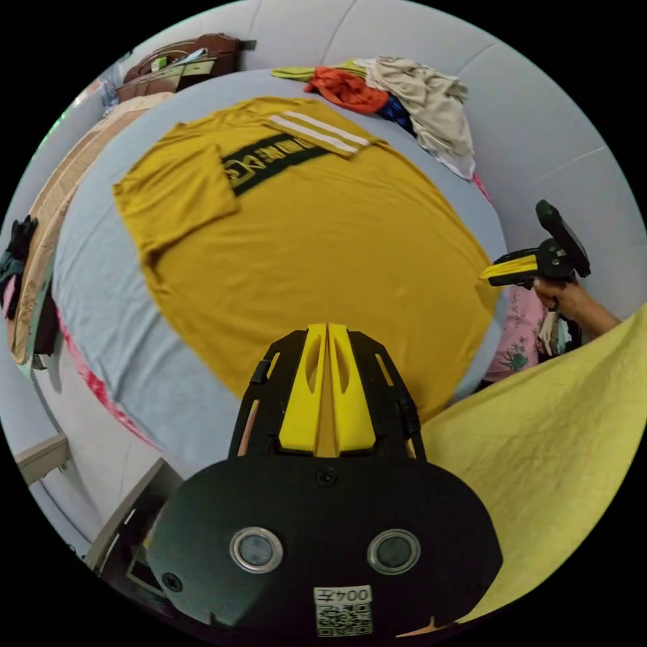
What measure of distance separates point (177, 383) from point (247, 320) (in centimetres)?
14.4

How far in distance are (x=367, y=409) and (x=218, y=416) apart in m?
0.256

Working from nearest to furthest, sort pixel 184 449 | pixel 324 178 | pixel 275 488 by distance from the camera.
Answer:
1. pixel 275 488
2. pixel 184 449
3. pixel 324 178

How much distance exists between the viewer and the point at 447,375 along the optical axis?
0.364 meters

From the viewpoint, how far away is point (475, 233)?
45.5 centimetres

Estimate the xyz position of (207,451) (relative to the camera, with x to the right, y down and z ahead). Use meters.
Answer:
(-0.183, 0.186, 0.221)

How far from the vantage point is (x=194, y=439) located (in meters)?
0.217

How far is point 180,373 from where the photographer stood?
0.222 m

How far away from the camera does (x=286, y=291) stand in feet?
0.903

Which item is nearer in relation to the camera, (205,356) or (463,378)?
(205,356)

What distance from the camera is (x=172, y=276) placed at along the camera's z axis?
8.85 inches

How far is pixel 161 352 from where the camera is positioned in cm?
21.5

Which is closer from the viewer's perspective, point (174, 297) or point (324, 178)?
point (174, 297)

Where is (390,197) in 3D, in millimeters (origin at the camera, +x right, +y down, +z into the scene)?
(141, -297, 351)

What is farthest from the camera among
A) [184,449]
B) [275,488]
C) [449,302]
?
[449,302]

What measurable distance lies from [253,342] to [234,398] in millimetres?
86

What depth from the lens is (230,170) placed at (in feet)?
0.845

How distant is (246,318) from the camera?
0.835 ft

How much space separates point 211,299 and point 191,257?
0.081 metres

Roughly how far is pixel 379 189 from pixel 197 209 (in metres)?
0.368

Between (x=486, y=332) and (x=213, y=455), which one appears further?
(x=486, y=332)

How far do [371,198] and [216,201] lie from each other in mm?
299

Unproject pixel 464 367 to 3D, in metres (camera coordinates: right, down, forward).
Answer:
(0.333, 0.091, 0.385)
